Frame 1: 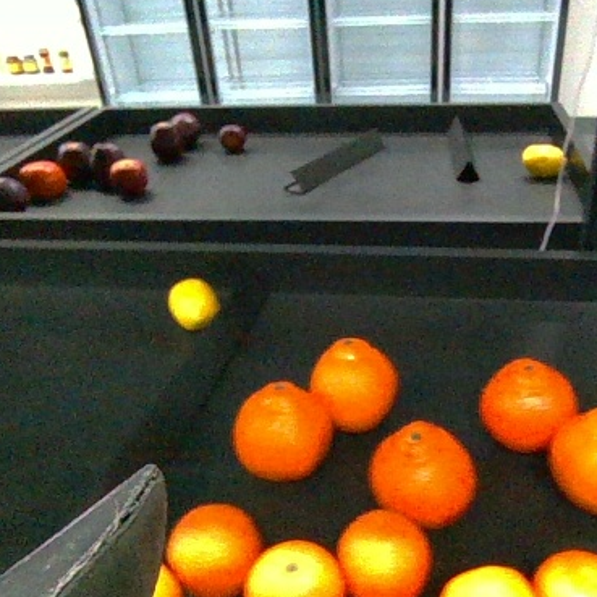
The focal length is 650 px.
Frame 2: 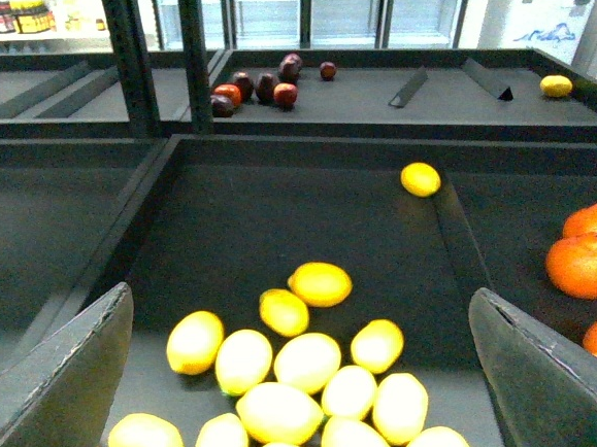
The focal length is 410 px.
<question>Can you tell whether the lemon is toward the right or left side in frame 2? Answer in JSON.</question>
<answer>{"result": "right"}</answer>
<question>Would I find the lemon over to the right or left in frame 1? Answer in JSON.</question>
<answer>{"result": "left"}</answer>
